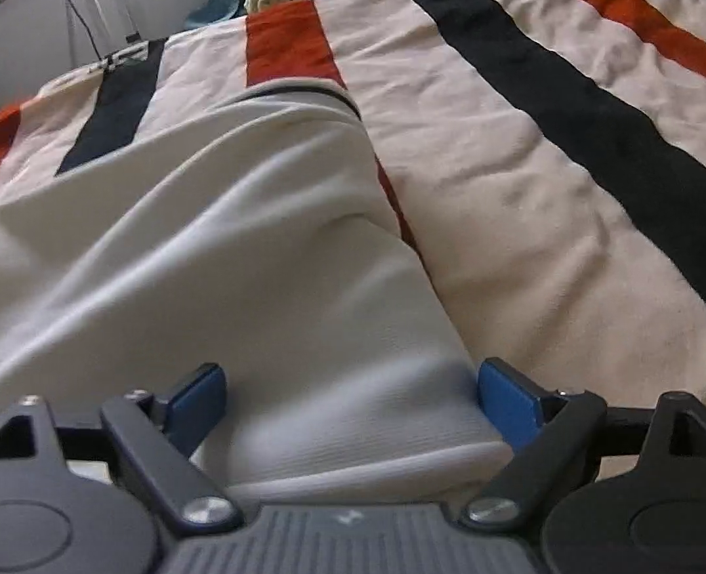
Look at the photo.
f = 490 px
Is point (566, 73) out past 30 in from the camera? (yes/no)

no

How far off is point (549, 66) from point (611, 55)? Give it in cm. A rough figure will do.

7

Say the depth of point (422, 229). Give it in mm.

240

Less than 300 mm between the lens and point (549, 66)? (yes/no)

no

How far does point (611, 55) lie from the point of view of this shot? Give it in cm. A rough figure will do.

36

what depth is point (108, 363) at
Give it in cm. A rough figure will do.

15

